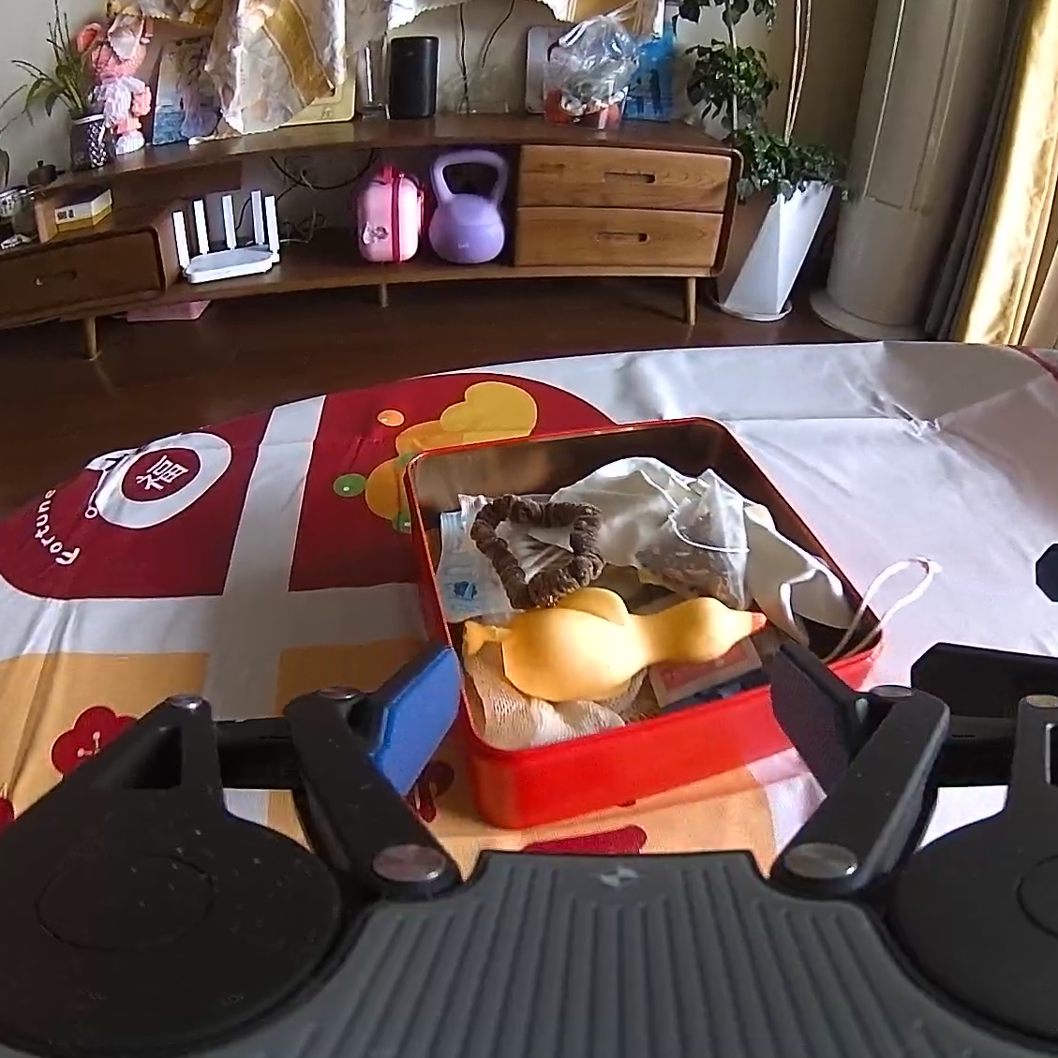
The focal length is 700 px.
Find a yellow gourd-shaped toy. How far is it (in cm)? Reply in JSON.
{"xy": [584, 648], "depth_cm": 26.9}
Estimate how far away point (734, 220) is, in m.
1.588
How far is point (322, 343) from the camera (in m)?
1.478
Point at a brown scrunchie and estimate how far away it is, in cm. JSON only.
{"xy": [584, 564], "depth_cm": 28.5}
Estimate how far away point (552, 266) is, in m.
1.536
